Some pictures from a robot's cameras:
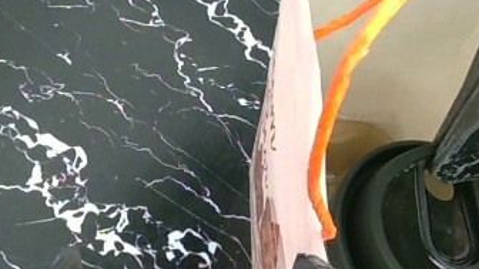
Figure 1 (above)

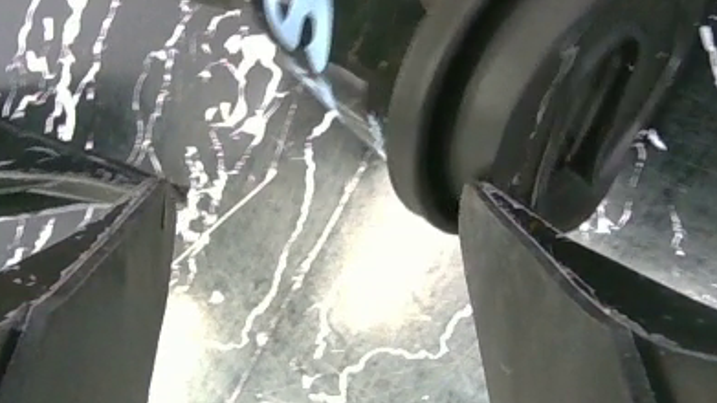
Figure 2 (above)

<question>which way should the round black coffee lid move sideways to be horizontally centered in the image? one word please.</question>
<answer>left</answer>
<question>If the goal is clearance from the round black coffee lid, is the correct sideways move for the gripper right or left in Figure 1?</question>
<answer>left</answer>
